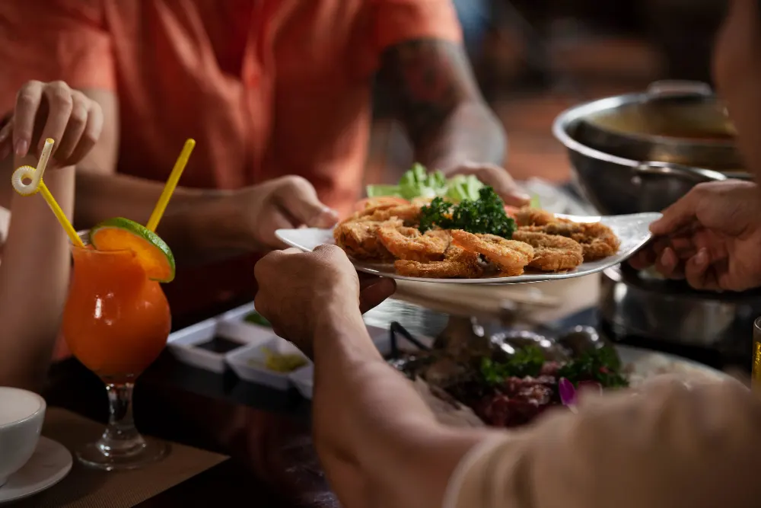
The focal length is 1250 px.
Along its longest axis, the orange cocktail drink near [114, 310] measures 27.0 cm.
Going straight from the stainless steel pot near [648, 145] to the orange cocktail drink near [114, 310] covers 56.1 cm.
The real width of the orange cocktail drink near [114, 310] is roughly 8.3 cm.
